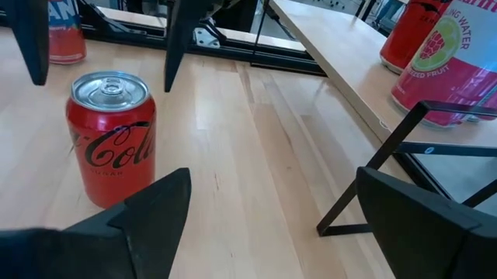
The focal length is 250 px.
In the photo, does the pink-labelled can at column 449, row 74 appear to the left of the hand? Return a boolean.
false
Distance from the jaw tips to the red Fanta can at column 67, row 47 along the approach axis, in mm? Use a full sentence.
In the pointing direction, the distance still to close between the jaws and the red Fanta can at column 67, row 47 is 311 mm.
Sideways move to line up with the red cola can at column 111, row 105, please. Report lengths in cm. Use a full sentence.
The arm's lateral step to align the jaws with the red cola can at column 111, row 105 is 10.5 cm left.
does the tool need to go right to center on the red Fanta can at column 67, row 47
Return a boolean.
false
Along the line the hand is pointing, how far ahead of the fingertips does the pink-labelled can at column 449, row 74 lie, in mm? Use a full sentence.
The approach depth from the fingertips to the pink-labelled can at column 449, row 74 is about 103 mm.
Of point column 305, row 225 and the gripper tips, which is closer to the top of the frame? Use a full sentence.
The gripper tips are nearer the top of the frame than point column 305, row 225.
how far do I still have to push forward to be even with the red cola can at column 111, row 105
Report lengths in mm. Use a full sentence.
The axial distance from the jaws to the red cola can at column 111, row 105 is 74 mm.
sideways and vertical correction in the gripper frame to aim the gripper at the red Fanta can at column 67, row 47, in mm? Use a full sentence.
It's 287 mm left and 52 mm up in the gripper's frame.
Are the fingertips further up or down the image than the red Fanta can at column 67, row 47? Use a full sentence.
In the image, the fingertips appear further down.
